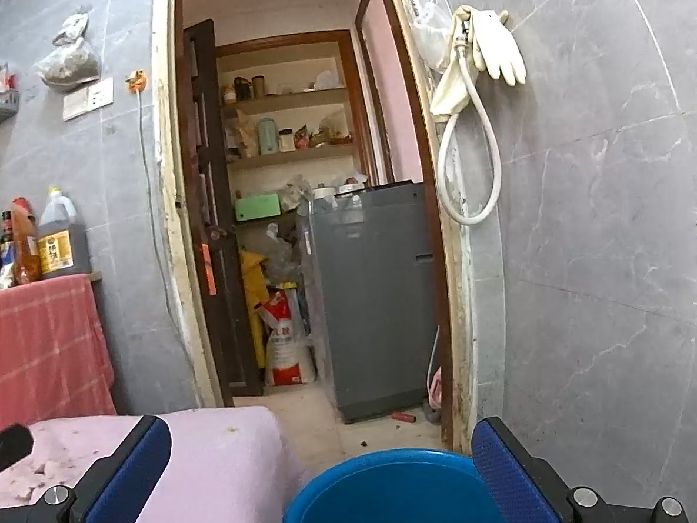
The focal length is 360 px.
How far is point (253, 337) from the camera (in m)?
1.84
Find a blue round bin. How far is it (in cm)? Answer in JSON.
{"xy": [393, 512], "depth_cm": 47.5}
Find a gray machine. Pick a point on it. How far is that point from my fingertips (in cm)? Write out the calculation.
Where the fingertips would meet: pixel (319, 413), depth ≈ 12.9 cm
Gray machine: pixel (367, 257), depth ≈ 125.4 cm
Forward = object depth - fingertip depth = 125.4 - 12.9 = 112.5 cm
Right of the fingertips ≈ 17.7 cm
Down from the fingertips ≈ -23.5 cm
Straight-line distance = sqrt(forward^2 + right^2 + down^2) = sqrt(112.5^2 + 17.7^2 + (-23.5)^2) = 116.3 cm
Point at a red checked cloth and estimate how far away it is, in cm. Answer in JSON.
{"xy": [20, 355], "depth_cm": 49.7}
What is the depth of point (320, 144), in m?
2.02
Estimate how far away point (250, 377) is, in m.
1.76
